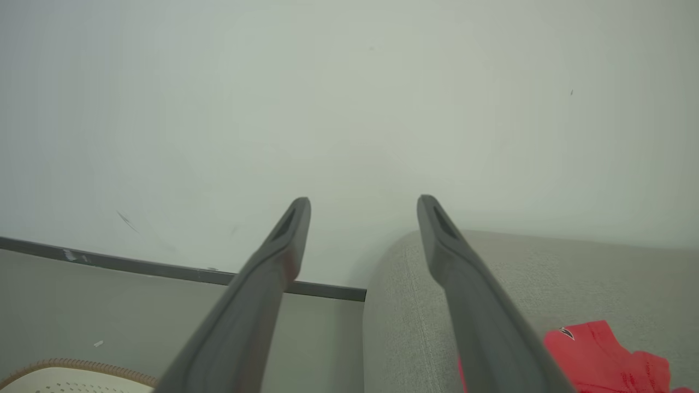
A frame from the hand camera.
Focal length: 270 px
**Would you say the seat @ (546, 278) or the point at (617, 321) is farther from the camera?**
In this photo, of the seat @ (546, 278) and the point at (617, 321), the more distant one is the seat @ (546, 278).

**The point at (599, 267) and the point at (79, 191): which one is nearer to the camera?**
Looking at the point at (599, 267) and the point at (79, 191), what sits nearer the lens is the point at (599, 267).

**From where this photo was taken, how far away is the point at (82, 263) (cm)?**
The camera sees the point at (82, 263) at a depth of 66.6 cm.

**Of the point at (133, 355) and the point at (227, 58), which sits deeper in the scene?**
Comparing how far the point at (133, 355) and the point at (227, 58) are from the camera, the farther is the point at (133, 355).

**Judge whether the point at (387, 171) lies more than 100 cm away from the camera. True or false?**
false

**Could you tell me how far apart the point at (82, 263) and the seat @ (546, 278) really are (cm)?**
The point at (82, 263) and the seat @ (546, 278) sit about 101.3 cm from each other.

